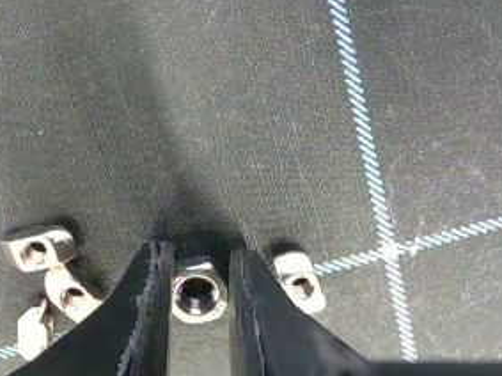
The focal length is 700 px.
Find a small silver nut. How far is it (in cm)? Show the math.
Location: (197, 286)
Opposite edges: (199, 258), (199, 323)
Size in pixels = 323 - 258 = 65 px
True size: about 1.5 cm
Depth = focal length * true size / size in pixels = 700 * 1.5 / 65 = 16.2 cm
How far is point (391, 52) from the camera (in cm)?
13.9
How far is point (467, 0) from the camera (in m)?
0.136
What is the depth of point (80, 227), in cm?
15.0
